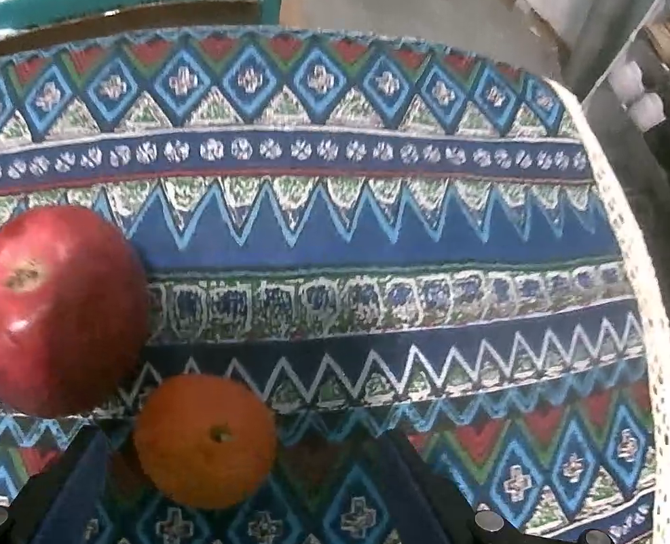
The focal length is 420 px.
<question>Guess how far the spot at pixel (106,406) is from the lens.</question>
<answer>Approx. 136 millimeters</answer>
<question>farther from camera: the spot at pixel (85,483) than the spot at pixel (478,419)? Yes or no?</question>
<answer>No</answer>
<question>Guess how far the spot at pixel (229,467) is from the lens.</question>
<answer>Approx. 105 millimeters</answer>
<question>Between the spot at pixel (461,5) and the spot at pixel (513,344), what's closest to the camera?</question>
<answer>The spot at pixel (513,344)</answer>
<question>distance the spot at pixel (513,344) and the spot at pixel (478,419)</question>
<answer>Approx. 38 millimeters</answer>
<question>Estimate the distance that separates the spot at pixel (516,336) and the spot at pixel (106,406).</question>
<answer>Approx. 178 millimeters</answer>
